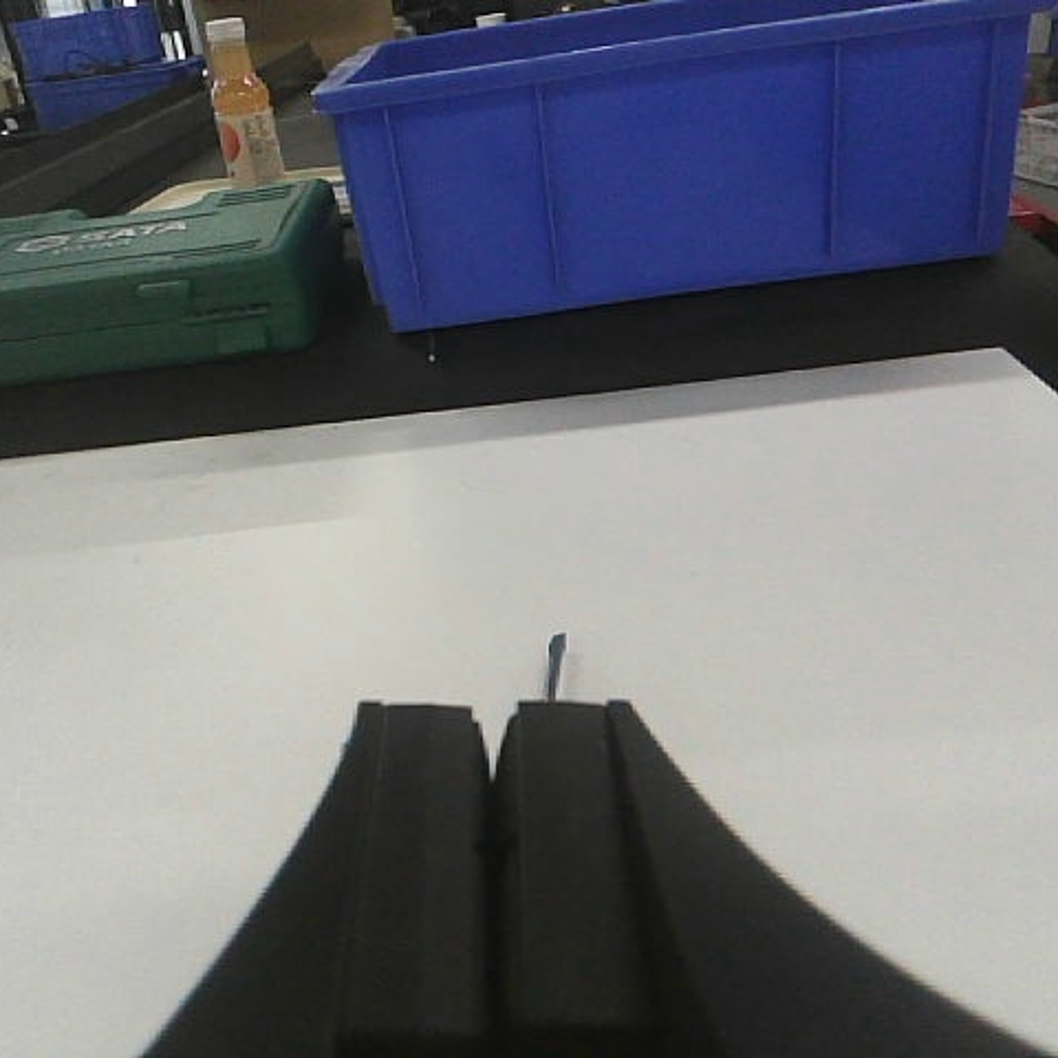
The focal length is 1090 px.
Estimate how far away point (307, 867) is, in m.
0.09
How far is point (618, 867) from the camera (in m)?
0.09
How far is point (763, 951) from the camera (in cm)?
7.5
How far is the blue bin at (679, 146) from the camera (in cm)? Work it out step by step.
Actual span ≈ 43.6 cm
Edge pixels: (352, 190), (1018, 102)
Apparent span = √((1018 − 352)² + (190 − 102)²) = 672 px
Distance from the camera = focal length × actual span / apparent span = 1090 × 43.6 / 672 = 70.7 cm
